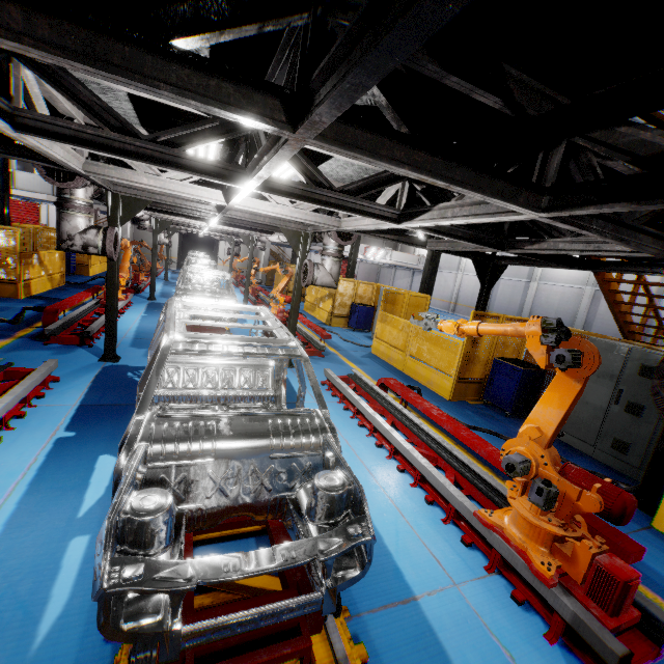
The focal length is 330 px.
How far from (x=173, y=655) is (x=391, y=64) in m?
2.86

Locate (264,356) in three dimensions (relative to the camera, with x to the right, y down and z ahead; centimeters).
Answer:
(-68, 24, 332)

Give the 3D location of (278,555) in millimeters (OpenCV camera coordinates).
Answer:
(-327, 1368, 2031)

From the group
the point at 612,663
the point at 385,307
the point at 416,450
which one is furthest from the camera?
the point at 385,307

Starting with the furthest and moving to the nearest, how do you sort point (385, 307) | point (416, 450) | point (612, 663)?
1. point (385, 307)
2. point (416, 450)
3. point (612, 663)

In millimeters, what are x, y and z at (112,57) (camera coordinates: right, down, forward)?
(-976, -1220, 1477)

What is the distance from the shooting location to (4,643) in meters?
2.17

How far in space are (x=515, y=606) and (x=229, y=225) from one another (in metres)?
11.2

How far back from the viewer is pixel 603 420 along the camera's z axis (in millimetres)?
6223

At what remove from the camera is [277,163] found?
7.96 ft

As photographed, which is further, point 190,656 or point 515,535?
point 515,535

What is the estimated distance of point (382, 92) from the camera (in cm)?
192

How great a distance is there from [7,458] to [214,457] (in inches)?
120

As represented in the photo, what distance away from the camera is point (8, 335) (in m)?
7.50

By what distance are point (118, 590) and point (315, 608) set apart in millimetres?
1151

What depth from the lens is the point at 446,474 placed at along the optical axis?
15.2 feet

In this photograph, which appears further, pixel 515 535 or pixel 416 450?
pixel 416 450

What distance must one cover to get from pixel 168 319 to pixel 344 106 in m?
3.21

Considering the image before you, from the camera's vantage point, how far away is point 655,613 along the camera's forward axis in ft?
9.03

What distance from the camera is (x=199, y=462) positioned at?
259cm

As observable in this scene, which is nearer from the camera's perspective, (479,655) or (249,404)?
(479,655)

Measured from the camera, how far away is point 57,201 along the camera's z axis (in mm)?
5254

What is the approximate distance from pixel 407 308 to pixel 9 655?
1118 centimetres
